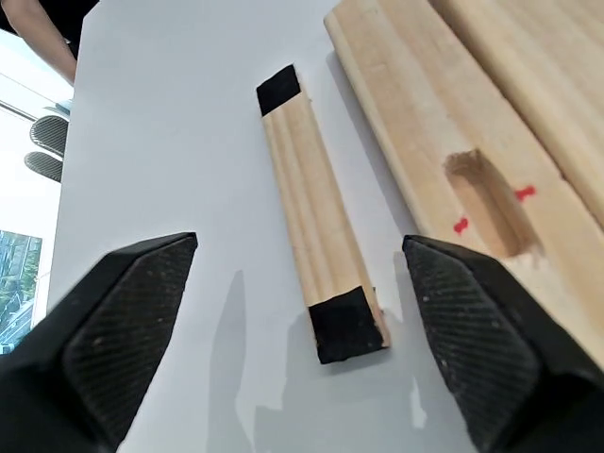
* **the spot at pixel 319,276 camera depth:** 12.1 cm
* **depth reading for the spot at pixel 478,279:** 6.2 cm
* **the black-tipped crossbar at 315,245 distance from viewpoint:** 12.5 cm
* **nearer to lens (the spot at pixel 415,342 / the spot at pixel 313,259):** The spot at pixel 415,342
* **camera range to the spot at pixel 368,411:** 10.5 cm
